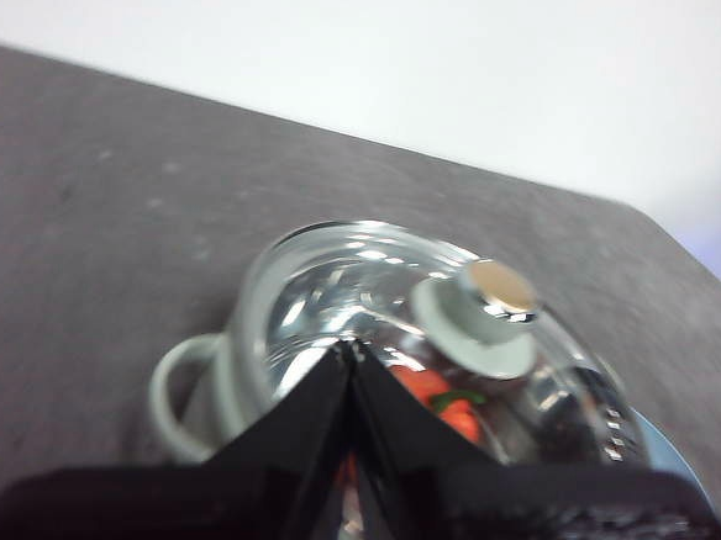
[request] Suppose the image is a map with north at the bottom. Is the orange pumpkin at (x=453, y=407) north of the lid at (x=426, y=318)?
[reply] yes
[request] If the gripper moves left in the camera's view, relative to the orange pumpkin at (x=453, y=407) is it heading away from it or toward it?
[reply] away from it
